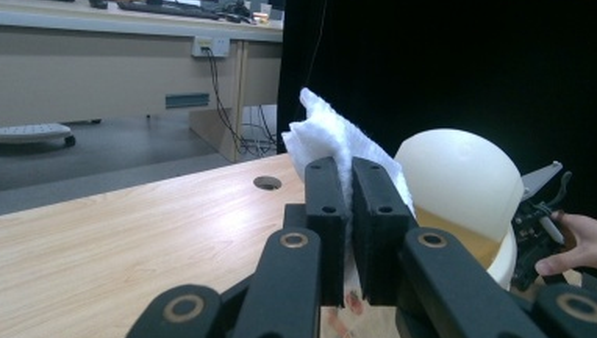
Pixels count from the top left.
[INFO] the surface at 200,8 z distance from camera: 178 centimeters.
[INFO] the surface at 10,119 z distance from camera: 127 centimeters.
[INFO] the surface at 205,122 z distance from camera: 216 centimeters.
